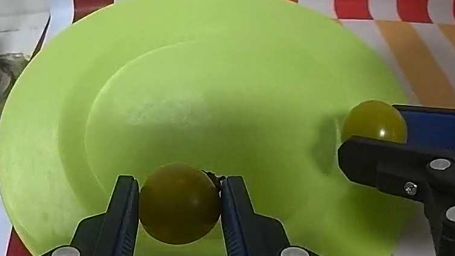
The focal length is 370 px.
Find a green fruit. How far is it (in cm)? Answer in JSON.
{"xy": [178, 195], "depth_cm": 11.4}
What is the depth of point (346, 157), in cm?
13.4
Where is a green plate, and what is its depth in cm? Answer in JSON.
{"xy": [225, 81], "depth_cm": 21.6}
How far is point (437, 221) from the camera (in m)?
0.079
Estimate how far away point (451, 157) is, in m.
0.094
